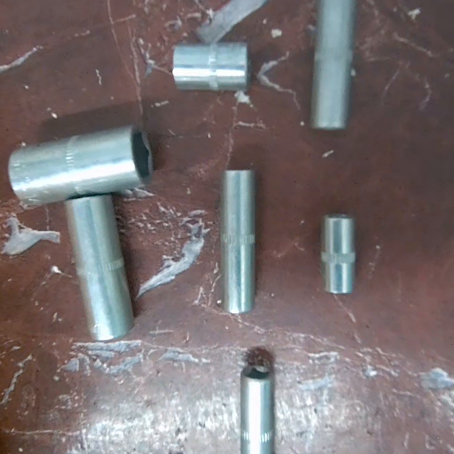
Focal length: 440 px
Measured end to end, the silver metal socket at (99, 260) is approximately 5 cm.
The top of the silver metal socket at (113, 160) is 2 cm above the tabletop.
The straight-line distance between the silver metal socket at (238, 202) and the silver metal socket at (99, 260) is 5 cm.
